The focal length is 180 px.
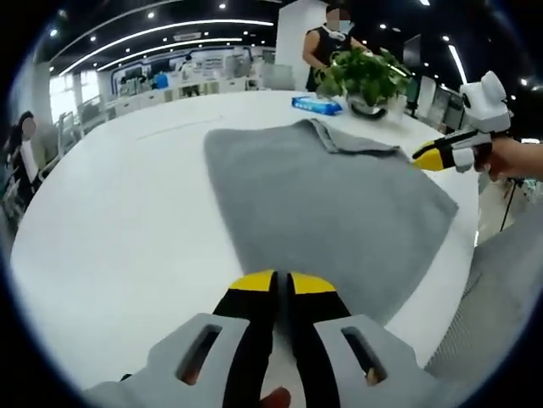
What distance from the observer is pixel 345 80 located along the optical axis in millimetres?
523

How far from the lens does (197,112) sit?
1.627ft

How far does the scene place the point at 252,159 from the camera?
247 millimetres

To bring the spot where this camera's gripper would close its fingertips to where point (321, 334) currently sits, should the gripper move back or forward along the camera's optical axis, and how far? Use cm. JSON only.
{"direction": "back", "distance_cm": 7.0}

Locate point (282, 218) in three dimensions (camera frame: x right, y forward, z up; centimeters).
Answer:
(0.4, 16.9, -1.8)

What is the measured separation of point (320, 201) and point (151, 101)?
2.559 meters

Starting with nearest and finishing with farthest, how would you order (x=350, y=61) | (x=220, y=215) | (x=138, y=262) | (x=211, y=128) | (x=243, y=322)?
1. (x=243, y=322)
2. (x=138, y=262)
3. (x=220, y=215)
4. (x=211, y=128)
5. (x=350, y=61)

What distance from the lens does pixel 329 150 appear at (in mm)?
284

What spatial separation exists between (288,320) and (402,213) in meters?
0.176

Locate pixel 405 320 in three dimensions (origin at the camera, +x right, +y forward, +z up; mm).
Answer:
(102, 92, -96)

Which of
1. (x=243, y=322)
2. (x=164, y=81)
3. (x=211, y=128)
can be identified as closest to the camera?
(x=243, y=322)

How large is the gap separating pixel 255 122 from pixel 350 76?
0.420 metres

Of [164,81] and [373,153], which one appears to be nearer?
[373,153]

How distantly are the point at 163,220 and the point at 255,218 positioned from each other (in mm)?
98

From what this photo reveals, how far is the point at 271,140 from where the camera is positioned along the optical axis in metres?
0.302

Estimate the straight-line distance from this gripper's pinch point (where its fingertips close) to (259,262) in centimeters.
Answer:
1.5

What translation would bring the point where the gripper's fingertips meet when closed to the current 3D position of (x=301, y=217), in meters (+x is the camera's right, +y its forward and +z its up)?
(0.024, 0.047, 0.034)

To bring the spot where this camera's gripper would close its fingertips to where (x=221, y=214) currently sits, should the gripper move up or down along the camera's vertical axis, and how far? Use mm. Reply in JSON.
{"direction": "up", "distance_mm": 36}

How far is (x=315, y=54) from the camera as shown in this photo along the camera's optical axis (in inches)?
43.26

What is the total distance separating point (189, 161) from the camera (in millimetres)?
248

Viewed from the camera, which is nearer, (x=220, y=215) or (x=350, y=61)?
(x=220, y=215)

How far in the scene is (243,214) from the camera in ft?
0.555

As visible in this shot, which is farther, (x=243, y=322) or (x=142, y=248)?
(x=142, y=248)

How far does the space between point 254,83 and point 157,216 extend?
9.160 feet

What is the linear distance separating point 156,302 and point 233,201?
0.123 meters

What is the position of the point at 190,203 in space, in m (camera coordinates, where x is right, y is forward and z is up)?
(-0.096, 0.180, -0.004)

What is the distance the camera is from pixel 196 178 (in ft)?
0.711
